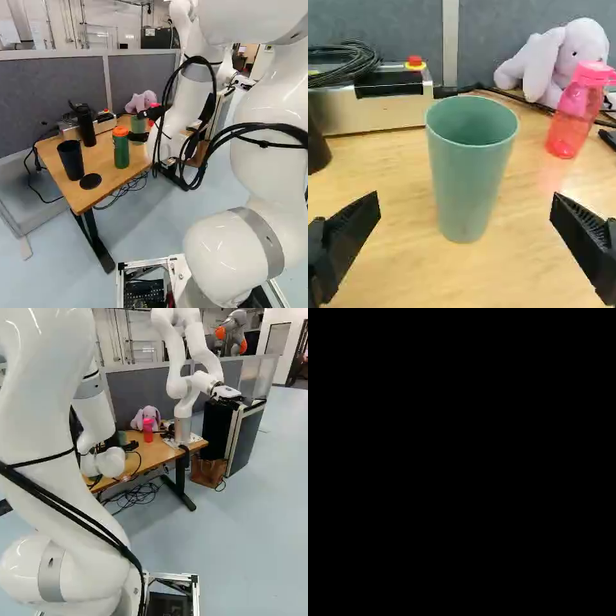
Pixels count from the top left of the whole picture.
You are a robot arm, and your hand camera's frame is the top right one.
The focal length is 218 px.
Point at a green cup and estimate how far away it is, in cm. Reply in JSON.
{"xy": [471, 157], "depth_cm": 17.6}
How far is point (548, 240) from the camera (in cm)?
28.7
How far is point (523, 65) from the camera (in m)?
0.539
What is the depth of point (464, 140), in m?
0.264
